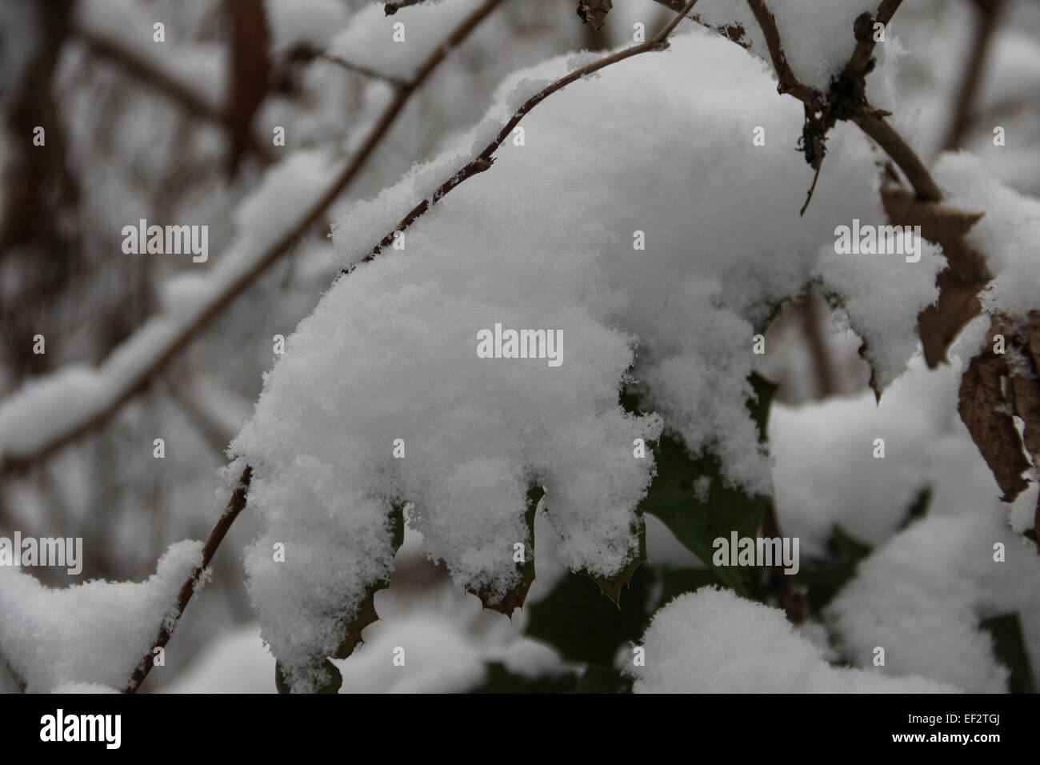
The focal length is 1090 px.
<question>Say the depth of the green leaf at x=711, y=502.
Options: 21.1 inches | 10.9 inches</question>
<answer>10.9 inches</answer>
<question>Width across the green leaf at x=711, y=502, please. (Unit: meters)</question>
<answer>0.030 meters</answer>
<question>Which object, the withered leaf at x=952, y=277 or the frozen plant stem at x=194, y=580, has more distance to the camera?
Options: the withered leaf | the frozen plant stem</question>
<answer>the withered leaf</answer>
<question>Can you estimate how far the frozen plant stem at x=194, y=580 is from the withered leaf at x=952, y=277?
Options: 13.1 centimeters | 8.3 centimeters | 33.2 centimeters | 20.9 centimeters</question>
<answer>20.9 centimeters</answer>
